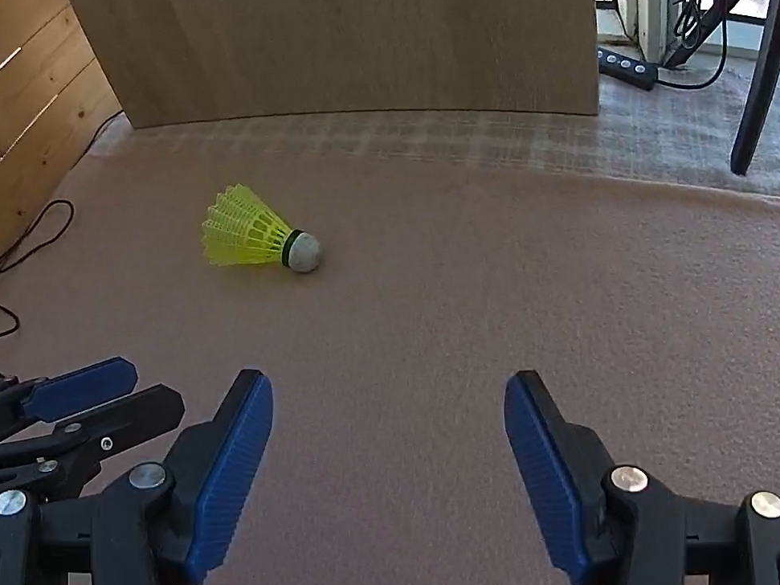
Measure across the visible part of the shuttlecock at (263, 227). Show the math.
True size ~ 7.3 cm
Edge pixels: (202, 222), (307, 232)
Size in pixels = sqrt((307 - 202)**2 + (232 - 222)**2) = 105 px
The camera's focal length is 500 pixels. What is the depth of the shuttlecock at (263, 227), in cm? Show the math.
Depth = focal length * true size / size in pixels = 500 * 7.3 / 105 = 34.8 cm
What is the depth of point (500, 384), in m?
0.255
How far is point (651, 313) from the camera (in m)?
0.249
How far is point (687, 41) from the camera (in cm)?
33.0
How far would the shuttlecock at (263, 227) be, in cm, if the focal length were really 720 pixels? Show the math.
Depth = focal length * true size / size in pixels = 720 * 7.3 / 105 = 50.1 cm
